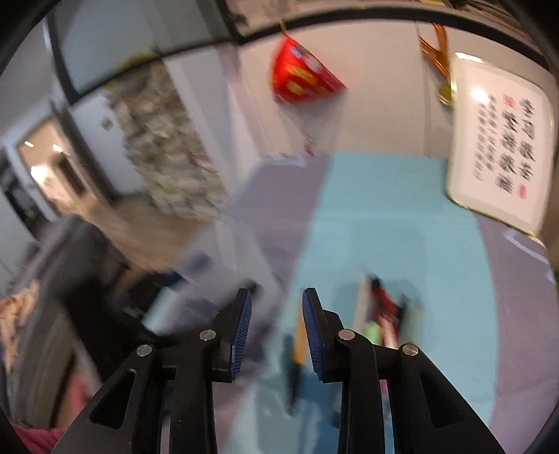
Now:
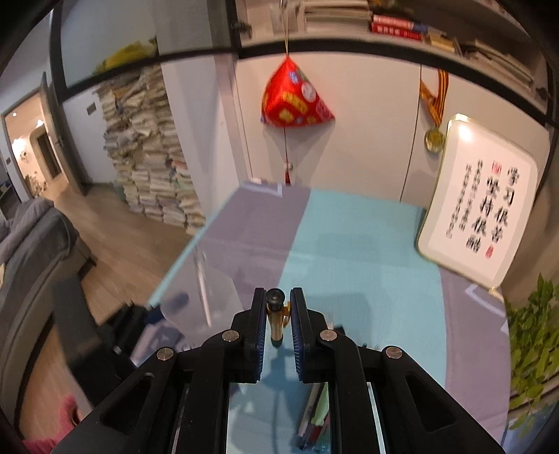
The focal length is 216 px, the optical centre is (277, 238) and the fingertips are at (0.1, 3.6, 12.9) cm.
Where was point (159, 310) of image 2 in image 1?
[178, 274]
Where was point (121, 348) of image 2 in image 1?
[141, 308]
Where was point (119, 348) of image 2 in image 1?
[137, 310]
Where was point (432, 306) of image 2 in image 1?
[473, 253]
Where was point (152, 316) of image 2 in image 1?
[170, 278]
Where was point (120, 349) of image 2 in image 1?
[138, 310]
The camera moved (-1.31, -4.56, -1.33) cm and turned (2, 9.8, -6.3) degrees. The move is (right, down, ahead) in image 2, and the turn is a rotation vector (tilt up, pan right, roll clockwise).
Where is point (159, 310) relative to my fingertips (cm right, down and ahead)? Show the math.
In image 1: (178, 274)
Lens distortion: too large to triangulate
Depth ≈ 19.0 cm
Right of the camera ≈ -12.3 cm
Down from the camera ≈ 7.5 cm
Offset = (right, down, depth) - fingertips = (-12.3, 7.5, 19.0) - (0.1, 3.6, 12.9) = (-12.4, 3.9, 6.1) cm
Between the fingers? no
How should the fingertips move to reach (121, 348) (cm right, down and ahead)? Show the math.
In image 1: (141, 308)
Lens distortion: too large to triangulate
Depth ≈ 13.6 cm
Right of the camera ≈ -14.0 cm
Down from the camera ≈ 9.8 cm
Offset = (right, down, depth) - fingertips = (-14.0, 9.8, 13.6) - (0.1, 3.6, 12.9) = (-14.1, 6.2, 0.7) cm
Between the fingers? no
